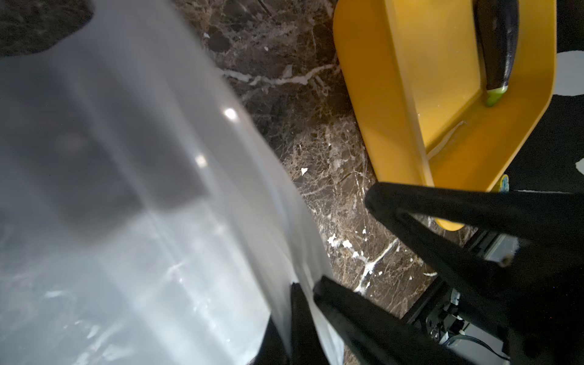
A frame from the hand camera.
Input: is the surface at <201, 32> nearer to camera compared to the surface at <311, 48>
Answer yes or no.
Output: Yes
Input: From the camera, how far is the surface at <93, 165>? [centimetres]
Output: 12.4 centimeters
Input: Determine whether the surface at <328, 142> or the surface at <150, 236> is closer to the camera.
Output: The surface at <150, 236>
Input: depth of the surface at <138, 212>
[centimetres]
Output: 13.6 centimeters
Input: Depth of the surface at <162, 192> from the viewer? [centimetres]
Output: 14.1 centimeters
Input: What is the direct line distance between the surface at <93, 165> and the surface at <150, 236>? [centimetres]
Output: 5.3 centimeters
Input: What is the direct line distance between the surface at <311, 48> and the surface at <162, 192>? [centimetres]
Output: 16.9 centimeters
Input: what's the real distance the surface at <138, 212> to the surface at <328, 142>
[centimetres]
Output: 16.6 centimeters
